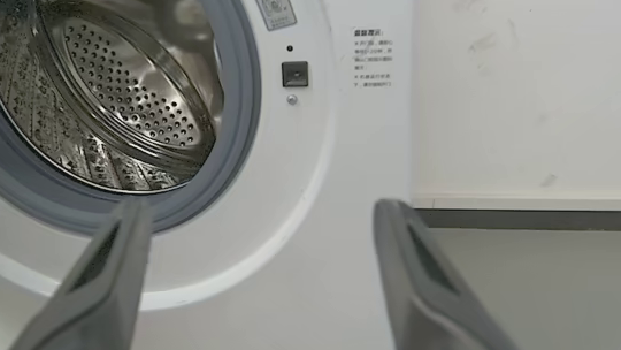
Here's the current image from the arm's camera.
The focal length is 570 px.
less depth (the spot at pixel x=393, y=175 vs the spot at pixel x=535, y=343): The spot at pixel x=393, y=175
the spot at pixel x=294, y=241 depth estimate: 0.531 meters
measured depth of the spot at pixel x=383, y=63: 0.454 meters
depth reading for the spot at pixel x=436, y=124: 1.101 meters
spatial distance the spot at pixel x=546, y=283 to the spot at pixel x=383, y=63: 0.708 meters
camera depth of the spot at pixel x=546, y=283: 1.008 meters
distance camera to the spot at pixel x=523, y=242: 1.128 meters
